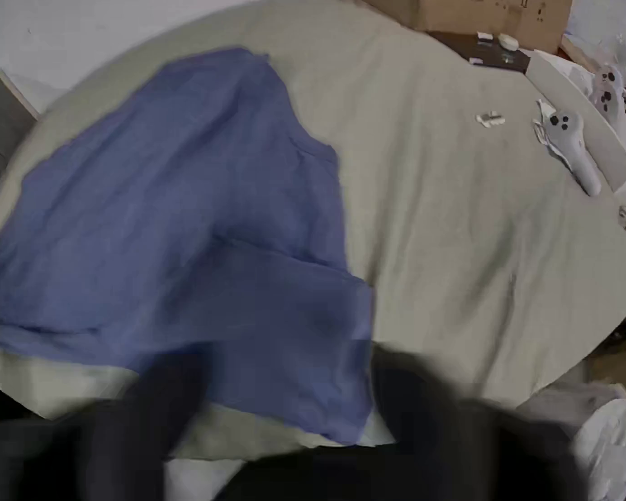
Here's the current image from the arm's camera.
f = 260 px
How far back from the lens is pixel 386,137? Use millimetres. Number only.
238
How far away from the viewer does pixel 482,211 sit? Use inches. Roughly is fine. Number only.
8
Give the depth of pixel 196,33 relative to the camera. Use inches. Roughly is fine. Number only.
17
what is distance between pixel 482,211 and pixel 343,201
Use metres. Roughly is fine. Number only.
0.13
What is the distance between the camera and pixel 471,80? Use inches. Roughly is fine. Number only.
11
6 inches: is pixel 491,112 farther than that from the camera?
Yep.
